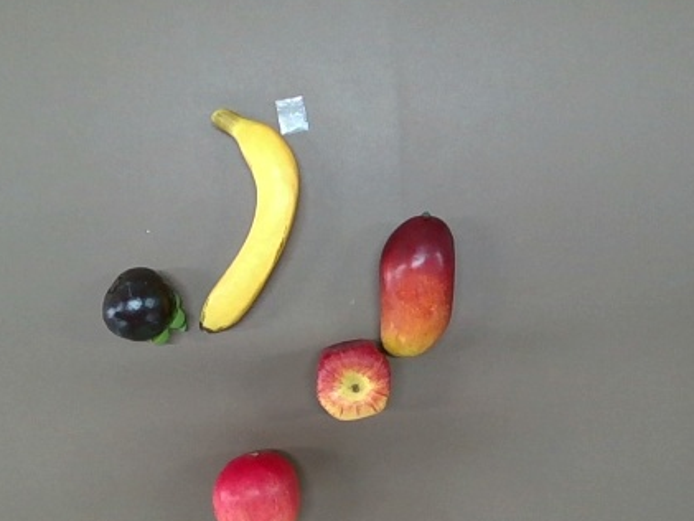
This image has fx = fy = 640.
How far off is the point at (x=37, y=388) from whoever took this picture? Tell me briefly.
Looks like 22.9 inches.

Estimate, in the real 3D scene, the distance from the point at (x=600, y=28) to the small white scrap at (x=292, y=116). Tell me briefly.
Around 10.7 inches, point to point.

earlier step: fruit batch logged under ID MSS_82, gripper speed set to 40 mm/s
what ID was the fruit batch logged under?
The fruit batch was logged under ID MSS_82.

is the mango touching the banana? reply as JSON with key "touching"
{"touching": false}

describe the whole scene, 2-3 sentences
Several pieces of fruit, possibly fake, are spread over a plain grey-brown surface: a yellow banana, a red-and-orange mango, two red apples and a dark purple round fruit with green leaves. A small shiny silvery square lies near the banana's stem. One of the apples is cut off by the bottom edge of the photo.

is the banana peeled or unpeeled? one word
Unpeeled

